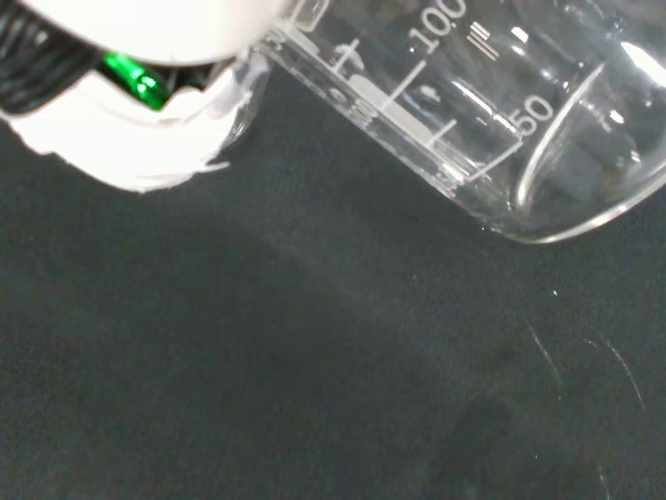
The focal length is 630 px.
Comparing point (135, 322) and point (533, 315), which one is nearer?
point (135, 322)

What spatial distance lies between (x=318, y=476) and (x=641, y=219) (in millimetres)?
181

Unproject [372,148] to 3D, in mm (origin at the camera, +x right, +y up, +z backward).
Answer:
(15, 41, -256)

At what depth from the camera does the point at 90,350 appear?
0.21 metres

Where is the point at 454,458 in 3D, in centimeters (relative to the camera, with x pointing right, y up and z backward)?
(4.4, -7.8, -23.9)

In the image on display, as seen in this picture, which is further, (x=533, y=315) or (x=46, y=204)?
(x=533, y=315)

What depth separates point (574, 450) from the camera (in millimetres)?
254

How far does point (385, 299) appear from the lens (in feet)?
0.80

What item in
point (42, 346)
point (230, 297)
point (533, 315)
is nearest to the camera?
point (42, 346)

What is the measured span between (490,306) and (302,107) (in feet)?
0.36

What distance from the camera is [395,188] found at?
255 millimetres

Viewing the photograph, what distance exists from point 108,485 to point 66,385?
0.04 meters

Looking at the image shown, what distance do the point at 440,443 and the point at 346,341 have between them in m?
0.05

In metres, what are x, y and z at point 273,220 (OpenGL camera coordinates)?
(-0.024, 0.012, -0.238)

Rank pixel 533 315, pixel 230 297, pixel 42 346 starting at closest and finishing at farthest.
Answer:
1. pixel 42 346
2. pixel 230 297
3. pixel 533 315

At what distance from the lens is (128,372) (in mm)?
213

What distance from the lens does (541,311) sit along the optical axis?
10.32 inches

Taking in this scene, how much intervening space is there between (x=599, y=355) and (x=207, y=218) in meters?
0.17

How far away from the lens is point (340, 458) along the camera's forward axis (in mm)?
227

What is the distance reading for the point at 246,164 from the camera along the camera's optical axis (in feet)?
0.79

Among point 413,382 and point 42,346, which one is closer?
point 42,346

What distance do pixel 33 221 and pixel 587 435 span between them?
0.729 ft

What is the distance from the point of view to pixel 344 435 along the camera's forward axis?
22.9 centimetres
